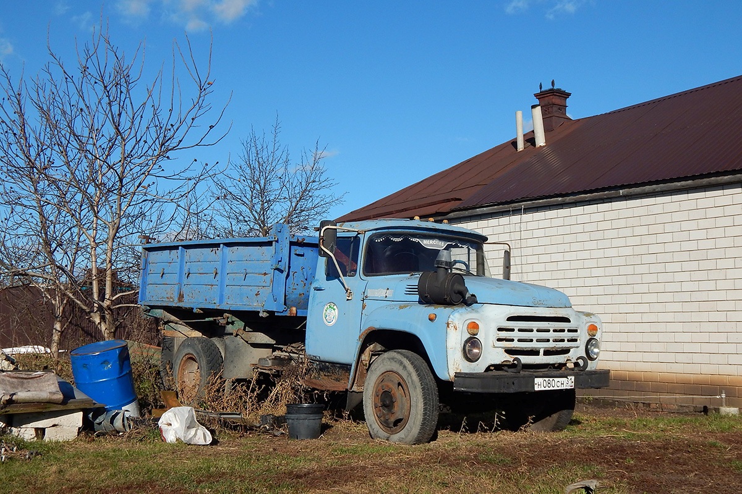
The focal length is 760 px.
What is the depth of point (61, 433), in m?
7.535
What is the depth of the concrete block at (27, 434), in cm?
738.3
